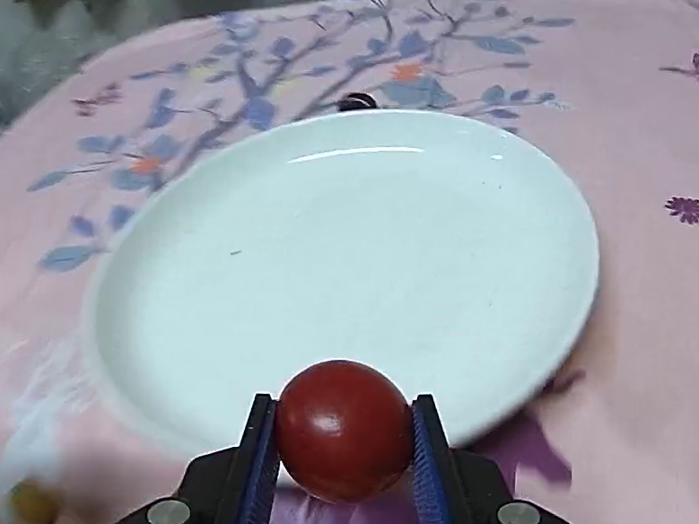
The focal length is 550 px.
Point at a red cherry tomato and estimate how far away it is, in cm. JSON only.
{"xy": [344, 423], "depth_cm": 10.6}
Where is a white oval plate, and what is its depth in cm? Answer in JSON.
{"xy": [423, 246], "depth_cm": 29.2}
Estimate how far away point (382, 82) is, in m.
0.430
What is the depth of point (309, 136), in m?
0.357
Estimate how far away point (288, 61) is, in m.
0.504
